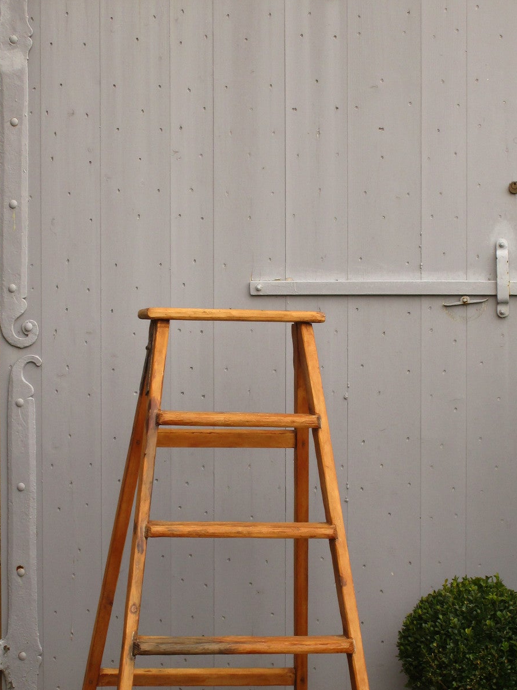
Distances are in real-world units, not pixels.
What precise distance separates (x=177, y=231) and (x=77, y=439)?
0.68m

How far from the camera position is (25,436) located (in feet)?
8.80

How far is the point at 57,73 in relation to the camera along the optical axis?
8.84 ft

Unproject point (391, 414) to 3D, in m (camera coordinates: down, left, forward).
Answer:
(0.20, -0.38, 2.57)

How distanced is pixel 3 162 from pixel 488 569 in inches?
72.6

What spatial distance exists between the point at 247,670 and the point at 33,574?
0.74m

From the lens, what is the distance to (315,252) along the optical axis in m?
2.60

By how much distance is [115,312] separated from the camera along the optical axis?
266cm

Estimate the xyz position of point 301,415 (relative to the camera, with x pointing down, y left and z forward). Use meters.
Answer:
(0.16, -0.10, 2.06)

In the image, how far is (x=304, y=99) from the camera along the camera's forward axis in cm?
261

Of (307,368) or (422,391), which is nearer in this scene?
(307,368)

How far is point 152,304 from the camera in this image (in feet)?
8.74

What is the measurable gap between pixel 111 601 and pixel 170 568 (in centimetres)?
38

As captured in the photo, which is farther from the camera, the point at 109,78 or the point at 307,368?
the point at 109,78

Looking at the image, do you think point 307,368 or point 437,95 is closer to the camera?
point 307,368

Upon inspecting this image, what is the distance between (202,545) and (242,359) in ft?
1.81

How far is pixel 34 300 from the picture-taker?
2697 millimetres

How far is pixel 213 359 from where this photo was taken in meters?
2.62

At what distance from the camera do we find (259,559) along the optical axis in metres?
2.61

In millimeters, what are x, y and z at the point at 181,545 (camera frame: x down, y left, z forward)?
(585, 223, 2618)

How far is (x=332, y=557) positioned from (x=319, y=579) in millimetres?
403
